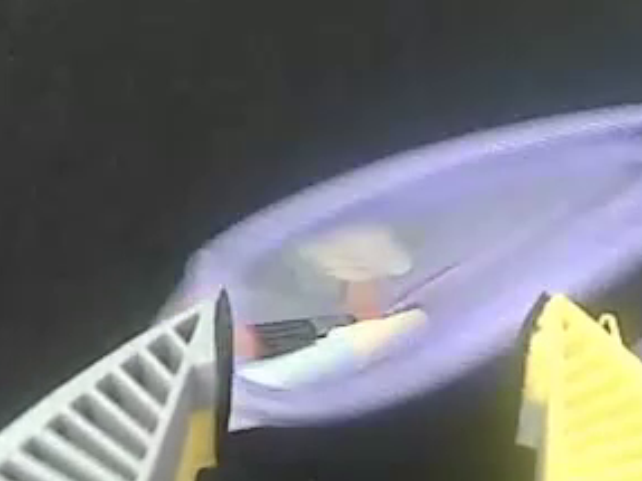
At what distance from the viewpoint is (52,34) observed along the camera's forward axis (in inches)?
17.22

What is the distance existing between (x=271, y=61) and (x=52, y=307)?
14.4 cm

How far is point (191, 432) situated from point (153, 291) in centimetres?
28.8

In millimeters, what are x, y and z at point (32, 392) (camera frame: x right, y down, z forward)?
(-105, 55, 378)

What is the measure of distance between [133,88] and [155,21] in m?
0.036

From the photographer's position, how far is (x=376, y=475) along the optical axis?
0.385m

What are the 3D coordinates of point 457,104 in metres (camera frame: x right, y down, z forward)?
(0.062, -0.062, 0.455)

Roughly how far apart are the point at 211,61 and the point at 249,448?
0.169 metres

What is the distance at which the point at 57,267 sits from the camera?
397mm

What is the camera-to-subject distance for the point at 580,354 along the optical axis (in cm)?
12.3

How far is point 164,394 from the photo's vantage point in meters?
0.113

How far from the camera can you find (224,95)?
0.438 m

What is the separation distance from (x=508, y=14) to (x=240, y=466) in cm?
24.6

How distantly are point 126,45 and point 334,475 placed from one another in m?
0.202

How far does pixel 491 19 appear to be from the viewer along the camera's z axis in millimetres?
477

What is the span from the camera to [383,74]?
0.455m

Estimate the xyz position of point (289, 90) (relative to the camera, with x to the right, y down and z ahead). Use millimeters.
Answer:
(-14, -66, 444)

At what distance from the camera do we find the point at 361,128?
0.442m
